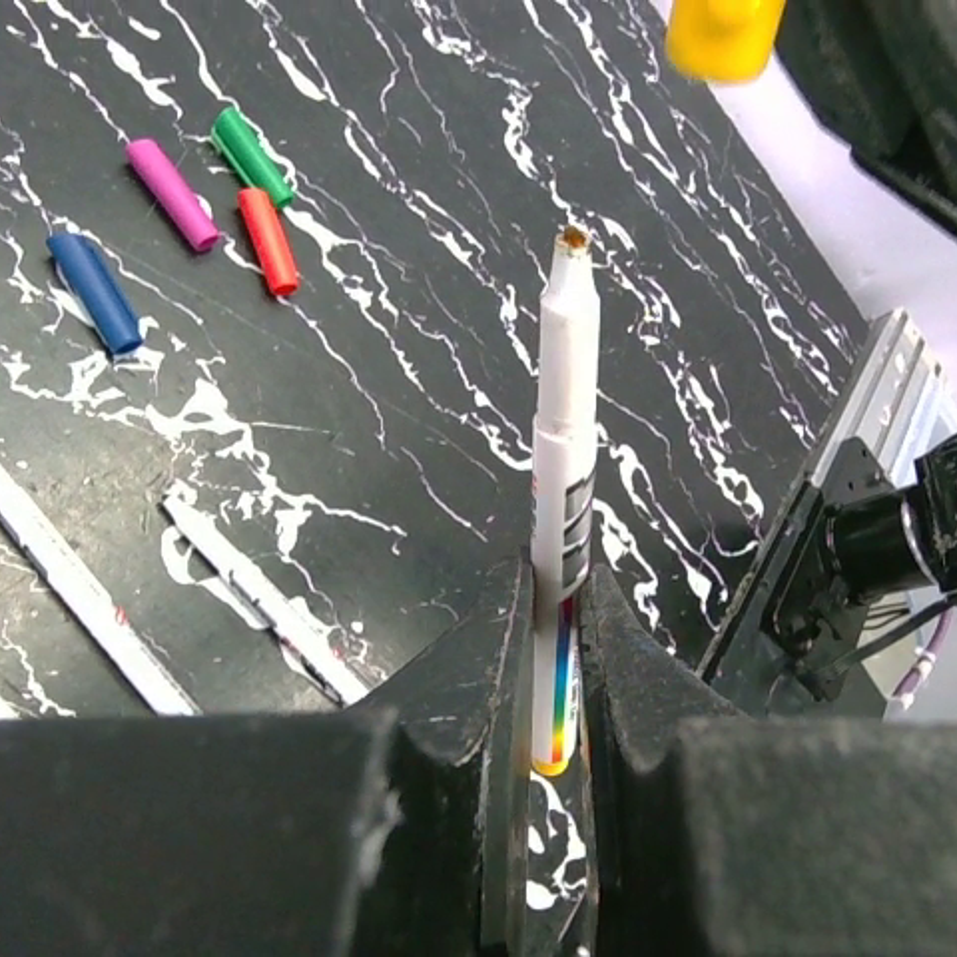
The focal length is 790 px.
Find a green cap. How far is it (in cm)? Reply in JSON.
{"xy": [236, 140], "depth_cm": 31.1}
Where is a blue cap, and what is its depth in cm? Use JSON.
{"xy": [82, 264], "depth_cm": 25.9}
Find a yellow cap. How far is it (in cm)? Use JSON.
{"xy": [720, 40], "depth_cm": 7.5}
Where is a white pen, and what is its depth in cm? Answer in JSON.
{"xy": [565, 433], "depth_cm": 11.5}
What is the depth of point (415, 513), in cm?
32.2
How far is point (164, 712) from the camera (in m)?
0.237
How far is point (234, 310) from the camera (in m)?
0.298
